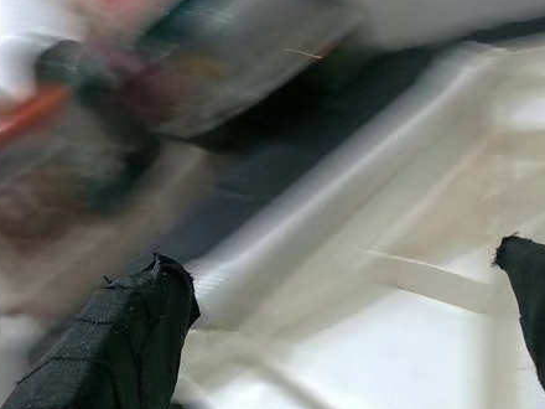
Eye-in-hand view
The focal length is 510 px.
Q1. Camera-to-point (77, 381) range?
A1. 6.6 centimeters

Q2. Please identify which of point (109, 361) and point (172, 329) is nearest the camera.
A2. point (109, 361)

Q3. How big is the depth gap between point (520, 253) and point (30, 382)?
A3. 2.8 centimeters

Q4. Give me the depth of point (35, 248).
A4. 102.2 centimeters

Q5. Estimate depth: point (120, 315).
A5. 7.8 centimeters

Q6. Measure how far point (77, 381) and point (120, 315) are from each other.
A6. 1.4 centimeters

